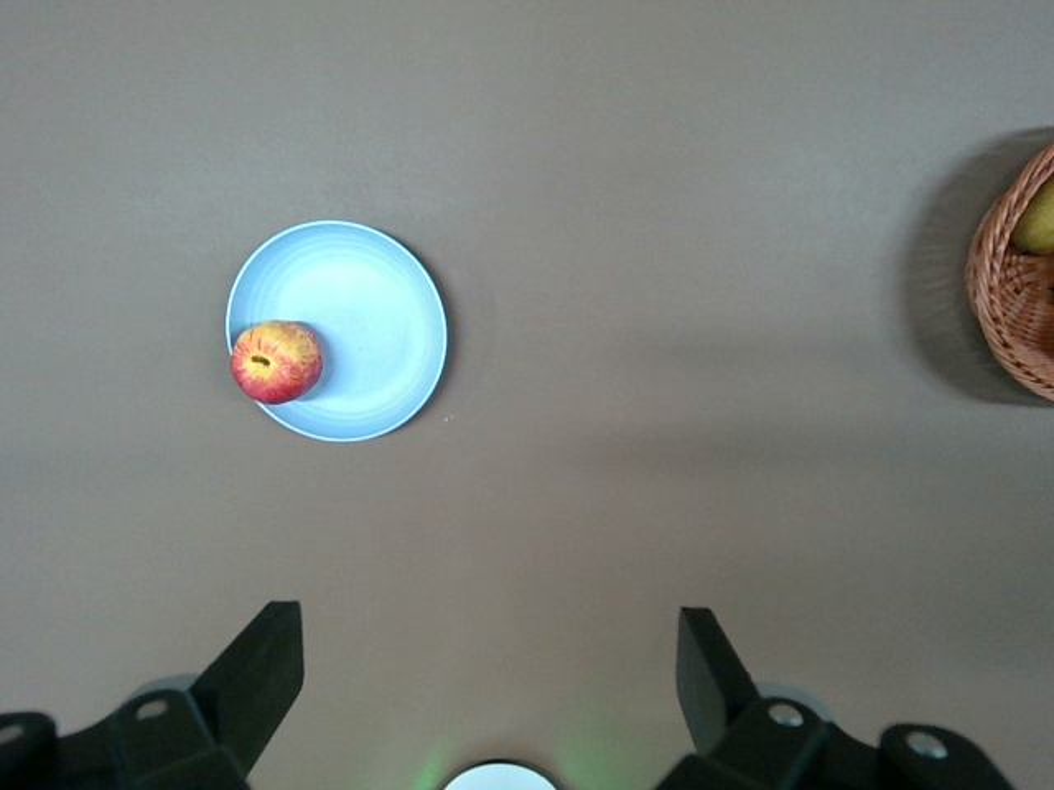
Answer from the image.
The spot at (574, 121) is 0.0 cm above the table.
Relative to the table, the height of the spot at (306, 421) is 1.6 cm.
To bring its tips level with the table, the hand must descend 45.1 cm.
